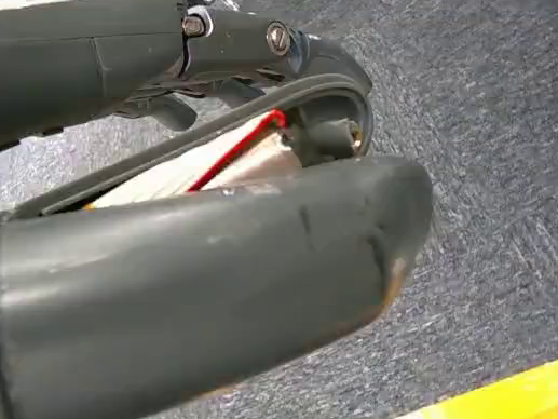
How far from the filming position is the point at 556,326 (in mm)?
449

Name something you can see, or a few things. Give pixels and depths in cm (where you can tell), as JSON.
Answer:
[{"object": "yellow floor strip", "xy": [540, 396], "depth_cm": 42.8}, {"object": "white card", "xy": [189, 169]}]

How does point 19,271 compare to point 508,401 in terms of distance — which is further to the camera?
point 508,401

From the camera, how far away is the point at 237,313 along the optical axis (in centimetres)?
8.6

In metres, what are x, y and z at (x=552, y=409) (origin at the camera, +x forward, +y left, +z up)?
(0.419, -0.231, -0.171)

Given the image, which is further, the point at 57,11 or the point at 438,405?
the point at 438,405

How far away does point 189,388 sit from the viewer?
8.1cm

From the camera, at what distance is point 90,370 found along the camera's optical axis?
75mm

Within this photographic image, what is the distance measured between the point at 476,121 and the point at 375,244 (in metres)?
0.55

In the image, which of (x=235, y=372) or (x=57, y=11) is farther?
(x=57, y=11)

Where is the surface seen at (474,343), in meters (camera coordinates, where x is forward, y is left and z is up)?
(0.476, -0.190, -0.132)

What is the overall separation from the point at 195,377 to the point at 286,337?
1.8cm

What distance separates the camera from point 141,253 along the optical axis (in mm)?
85

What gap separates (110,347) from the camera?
3.05 inches

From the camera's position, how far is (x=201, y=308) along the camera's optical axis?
84 millimetres

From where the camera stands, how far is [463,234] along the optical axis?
53.2cm

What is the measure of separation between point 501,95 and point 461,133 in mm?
64

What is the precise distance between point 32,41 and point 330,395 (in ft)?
1.59
